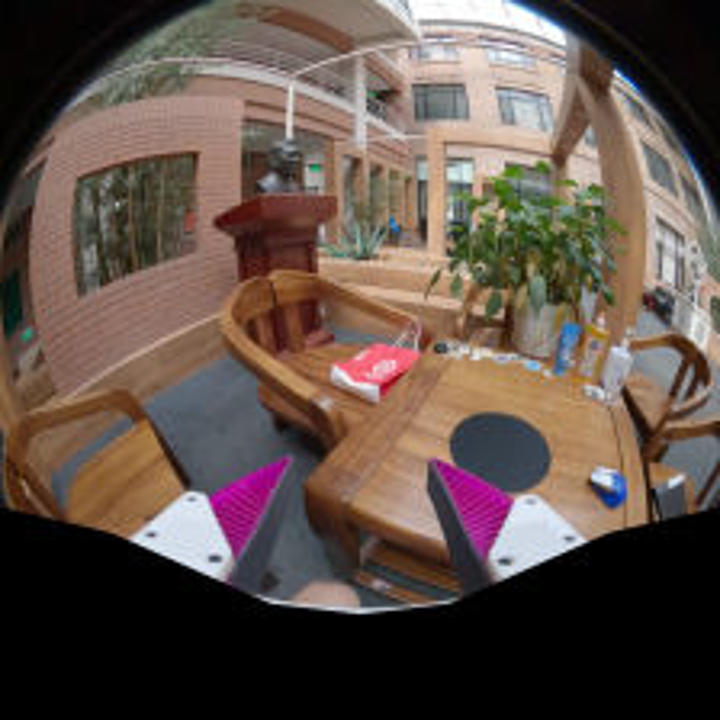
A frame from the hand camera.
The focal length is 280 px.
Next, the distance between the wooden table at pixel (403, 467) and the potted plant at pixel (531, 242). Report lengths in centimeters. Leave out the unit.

100.8

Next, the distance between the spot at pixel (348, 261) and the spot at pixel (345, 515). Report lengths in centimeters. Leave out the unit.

272.7

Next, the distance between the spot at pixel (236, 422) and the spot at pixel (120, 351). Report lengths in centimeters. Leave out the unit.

97.5

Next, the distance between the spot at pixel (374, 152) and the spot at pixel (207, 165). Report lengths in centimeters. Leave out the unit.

541.5

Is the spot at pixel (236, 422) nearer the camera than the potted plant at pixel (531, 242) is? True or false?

false

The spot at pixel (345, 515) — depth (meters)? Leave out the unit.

0.399

